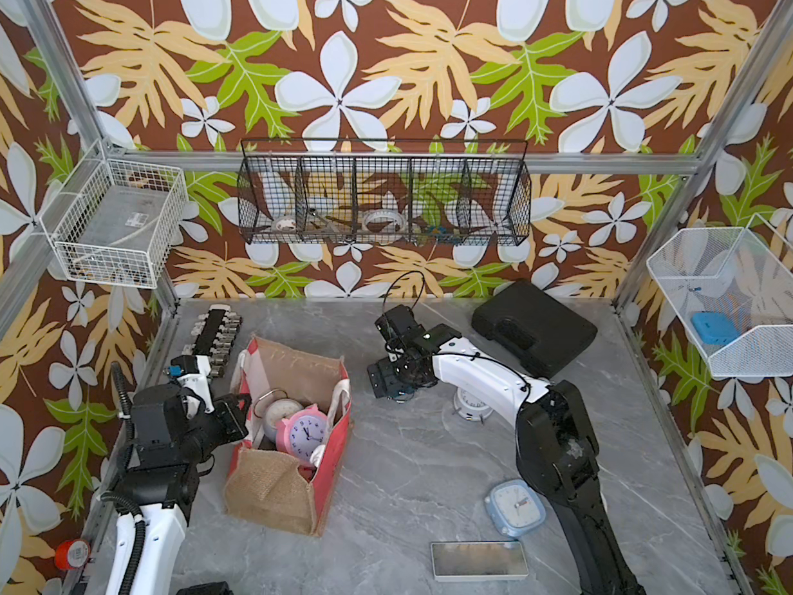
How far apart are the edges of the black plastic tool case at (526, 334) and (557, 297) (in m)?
0.137
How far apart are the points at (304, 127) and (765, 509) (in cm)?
107.0
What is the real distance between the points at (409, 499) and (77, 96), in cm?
94.3
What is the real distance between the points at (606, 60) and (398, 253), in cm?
54.1
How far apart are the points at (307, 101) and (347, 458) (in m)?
0.689
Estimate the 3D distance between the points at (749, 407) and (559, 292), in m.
0.513
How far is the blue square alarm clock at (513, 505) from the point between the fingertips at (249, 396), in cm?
51.1
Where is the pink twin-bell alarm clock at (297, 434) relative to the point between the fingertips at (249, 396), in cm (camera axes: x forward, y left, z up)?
5.6, -7.1, -7.4
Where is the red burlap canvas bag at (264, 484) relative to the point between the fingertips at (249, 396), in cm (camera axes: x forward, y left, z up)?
-3.4, -3.3, -13.8
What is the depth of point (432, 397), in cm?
103.5
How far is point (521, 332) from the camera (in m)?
1.102
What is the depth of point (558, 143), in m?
0.935
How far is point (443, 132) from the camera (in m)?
0.914
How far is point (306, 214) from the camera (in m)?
0.998
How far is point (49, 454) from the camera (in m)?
0.812
